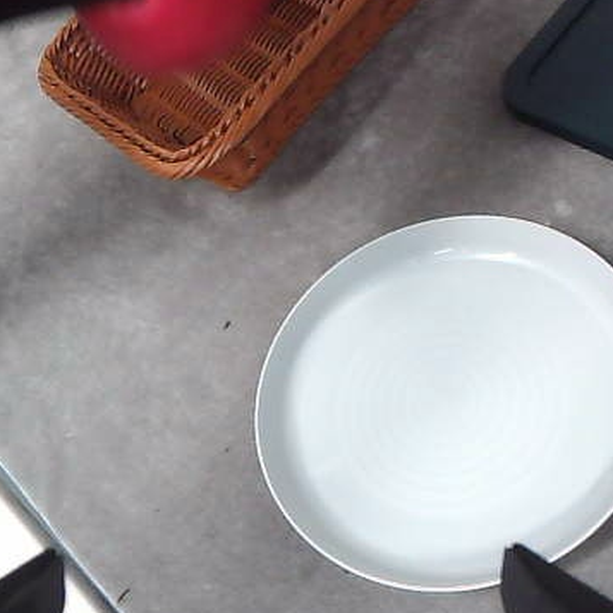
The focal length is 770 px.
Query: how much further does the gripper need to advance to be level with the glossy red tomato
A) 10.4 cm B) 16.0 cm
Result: B
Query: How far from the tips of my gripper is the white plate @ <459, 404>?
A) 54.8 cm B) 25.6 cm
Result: B
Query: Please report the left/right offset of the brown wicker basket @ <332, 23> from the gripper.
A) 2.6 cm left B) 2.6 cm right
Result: B
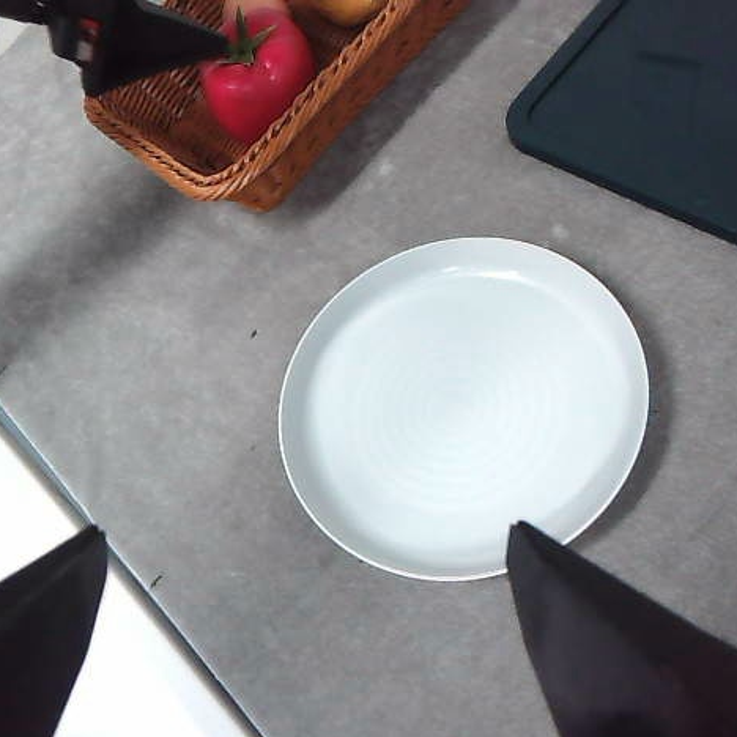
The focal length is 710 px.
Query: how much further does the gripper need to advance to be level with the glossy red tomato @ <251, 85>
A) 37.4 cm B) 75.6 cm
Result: A
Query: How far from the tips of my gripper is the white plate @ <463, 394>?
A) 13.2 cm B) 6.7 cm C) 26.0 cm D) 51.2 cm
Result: C
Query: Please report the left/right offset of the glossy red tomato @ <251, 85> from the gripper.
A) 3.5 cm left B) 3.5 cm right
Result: A
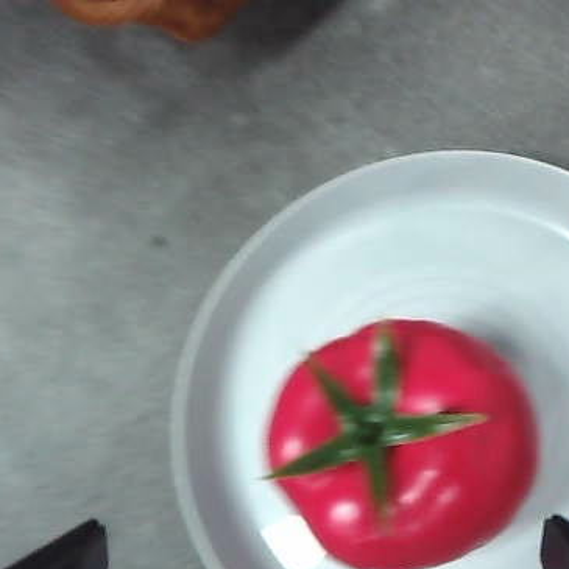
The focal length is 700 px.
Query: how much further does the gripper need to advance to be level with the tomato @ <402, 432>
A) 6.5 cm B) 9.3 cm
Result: A
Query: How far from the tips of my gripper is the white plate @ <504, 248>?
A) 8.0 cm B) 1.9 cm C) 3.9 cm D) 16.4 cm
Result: D
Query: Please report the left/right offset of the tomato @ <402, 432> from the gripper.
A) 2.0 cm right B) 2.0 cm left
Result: A
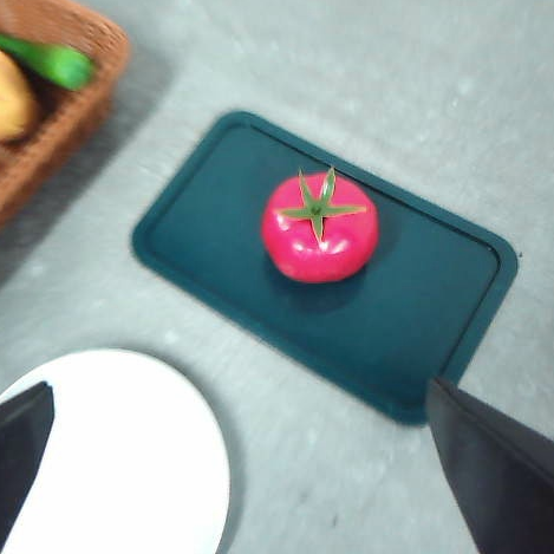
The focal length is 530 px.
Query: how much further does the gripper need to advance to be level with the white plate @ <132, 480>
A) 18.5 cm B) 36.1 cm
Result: A
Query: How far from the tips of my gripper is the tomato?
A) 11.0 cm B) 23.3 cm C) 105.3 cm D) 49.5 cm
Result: B
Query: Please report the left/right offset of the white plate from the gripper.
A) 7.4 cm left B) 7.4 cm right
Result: A
